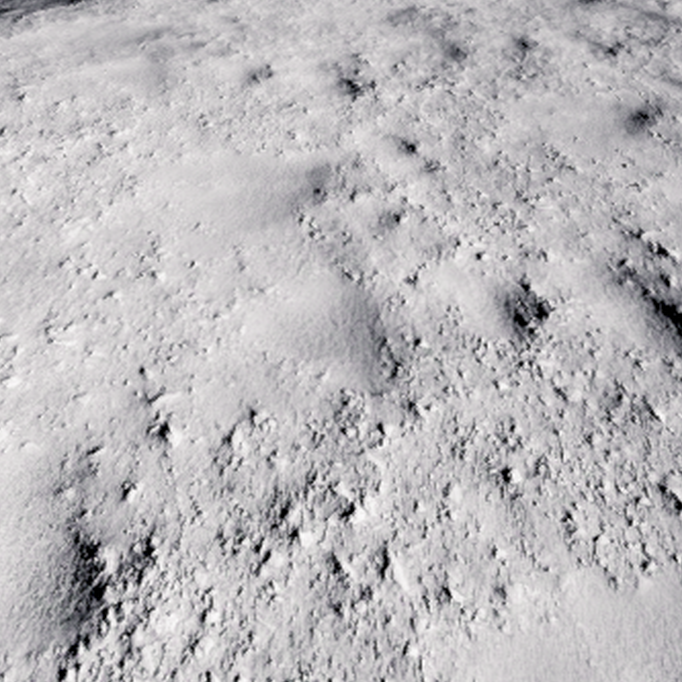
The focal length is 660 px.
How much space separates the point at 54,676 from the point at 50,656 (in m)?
0.08

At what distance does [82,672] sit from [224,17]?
8484 millimetres

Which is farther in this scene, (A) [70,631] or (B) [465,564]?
(B) [465,564]

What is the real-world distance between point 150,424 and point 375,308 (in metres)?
1.72

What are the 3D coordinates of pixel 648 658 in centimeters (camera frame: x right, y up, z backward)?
(128, -132, -331)

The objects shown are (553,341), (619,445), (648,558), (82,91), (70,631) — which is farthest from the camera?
(82,91)

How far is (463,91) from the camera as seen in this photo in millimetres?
7567

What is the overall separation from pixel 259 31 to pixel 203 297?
5549mm

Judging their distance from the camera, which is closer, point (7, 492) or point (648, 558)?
point (7, 492)

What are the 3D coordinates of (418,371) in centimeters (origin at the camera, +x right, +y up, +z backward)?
(46, -16, -425)

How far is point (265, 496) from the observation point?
3.54 meters

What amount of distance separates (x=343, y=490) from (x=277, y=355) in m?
0.97

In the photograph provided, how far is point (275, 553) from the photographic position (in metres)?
3.35

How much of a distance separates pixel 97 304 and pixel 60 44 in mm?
4788

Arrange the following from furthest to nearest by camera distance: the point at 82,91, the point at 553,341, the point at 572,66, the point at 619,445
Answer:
1. the point at 572,66
2. the point at 82,91
3. the point at 553,341
4. the point at 619,445

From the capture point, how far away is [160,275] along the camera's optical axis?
455 cm

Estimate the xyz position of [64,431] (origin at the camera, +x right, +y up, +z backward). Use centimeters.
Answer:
(-155, -50, -362)

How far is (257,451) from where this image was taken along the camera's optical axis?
371cm

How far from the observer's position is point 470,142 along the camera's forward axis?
663 cm

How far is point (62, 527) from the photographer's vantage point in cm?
327

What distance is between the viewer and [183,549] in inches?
130

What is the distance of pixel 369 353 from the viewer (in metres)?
4.30

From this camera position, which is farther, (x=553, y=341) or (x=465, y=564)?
(x=553, y=341)
